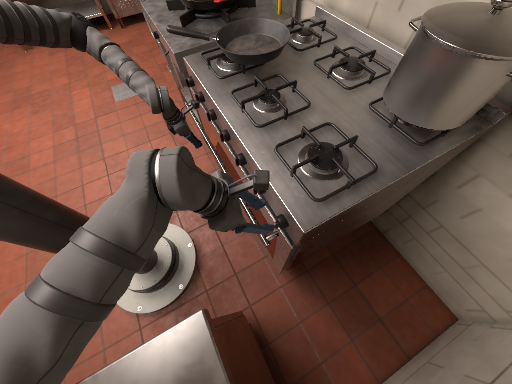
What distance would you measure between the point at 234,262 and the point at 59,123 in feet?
7.405

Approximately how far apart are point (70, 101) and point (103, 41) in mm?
2210

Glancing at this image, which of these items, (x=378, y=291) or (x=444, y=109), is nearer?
(x=444, y=109)

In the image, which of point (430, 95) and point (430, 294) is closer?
point (430, 95)

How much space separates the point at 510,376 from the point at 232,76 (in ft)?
4.655

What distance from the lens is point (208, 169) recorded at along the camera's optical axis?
165.9cm

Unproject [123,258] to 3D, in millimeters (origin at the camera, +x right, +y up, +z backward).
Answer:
(-130, -65, -198)

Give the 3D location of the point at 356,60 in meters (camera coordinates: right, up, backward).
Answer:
(0.380, 0.497, -0.763)

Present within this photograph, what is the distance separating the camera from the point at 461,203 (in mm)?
832

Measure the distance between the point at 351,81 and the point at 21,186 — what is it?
107.6 centimetres

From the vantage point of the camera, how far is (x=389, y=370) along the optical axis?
3.312 ft

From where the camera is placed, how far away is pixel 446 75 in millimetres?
446

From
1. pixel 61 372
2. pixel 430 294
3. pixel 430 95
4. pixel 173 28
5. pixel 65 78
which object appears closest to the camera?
pixel 61 372

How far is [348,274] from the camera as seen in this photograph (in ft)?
4.041

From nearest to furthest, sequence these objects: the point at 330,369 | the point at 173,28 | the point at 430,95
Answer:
the point at 430,95, the point at 173,28, the point at 330,369

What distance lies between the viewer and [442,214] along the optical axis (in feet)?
3.031

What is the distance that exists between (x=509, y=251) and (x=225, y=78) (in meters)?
1.254

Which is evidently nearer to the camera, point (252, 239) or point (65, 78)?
point (252, 239)

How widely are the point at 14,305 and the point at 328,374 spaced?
1.305 meters

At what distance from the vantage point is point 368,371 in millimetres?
1011

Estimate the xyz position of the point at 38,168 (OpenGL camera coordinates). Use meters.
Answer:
(-1.871, 0.202, -1.735)

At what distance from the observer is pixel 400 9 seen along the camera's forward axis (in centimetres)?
72.9

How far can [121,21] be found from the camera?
2874mm
